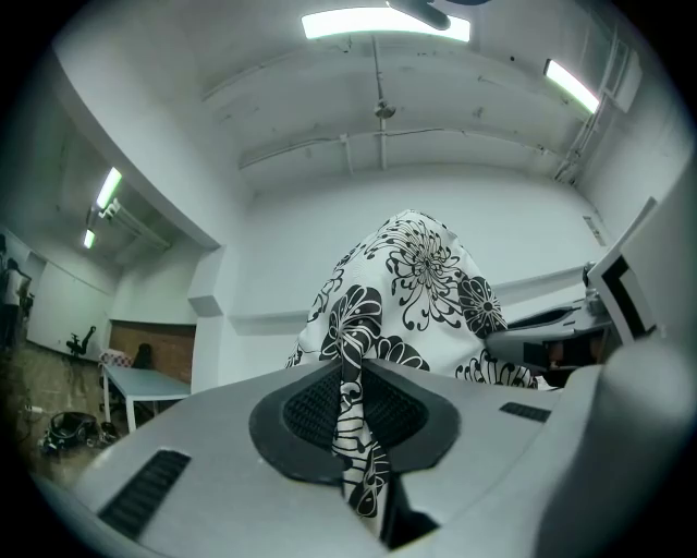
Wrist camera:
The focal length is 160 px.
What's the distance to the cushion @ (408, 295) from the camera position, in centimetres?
Roughly 13.2 cm.
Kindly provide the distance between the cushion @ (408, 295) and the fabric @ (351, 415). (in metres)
Just about 0.097 m.
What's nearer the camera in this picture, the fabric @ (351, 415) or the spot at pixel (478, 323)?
That would be the fabric @ (351, 415).
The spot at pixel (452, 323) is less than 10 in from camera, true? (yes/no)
yes
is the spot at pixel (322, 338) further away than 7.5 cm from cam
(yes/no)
yes
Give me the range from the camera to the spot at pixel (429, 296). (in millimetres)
Somewhere near 143 mm.
